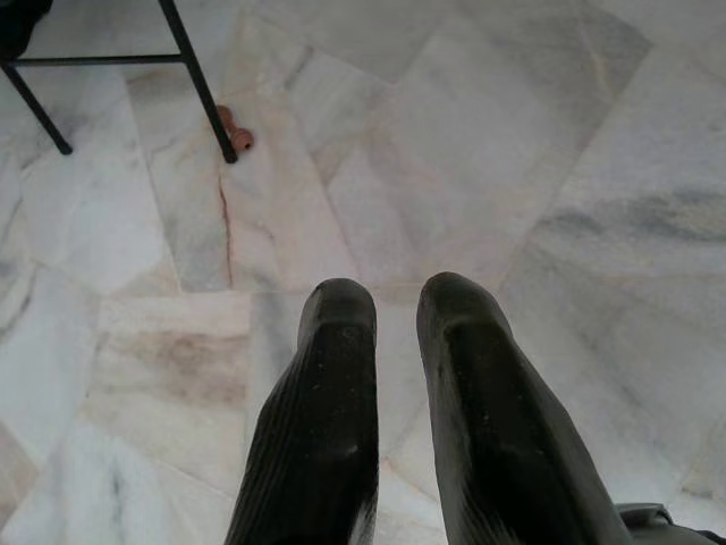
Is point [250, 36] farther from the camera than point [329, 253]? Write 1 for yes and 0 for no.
1
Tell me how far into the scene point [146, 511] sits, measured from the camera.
Around 741 millimetres.
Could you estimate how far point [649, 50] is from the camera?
686 millimetres from the camera.
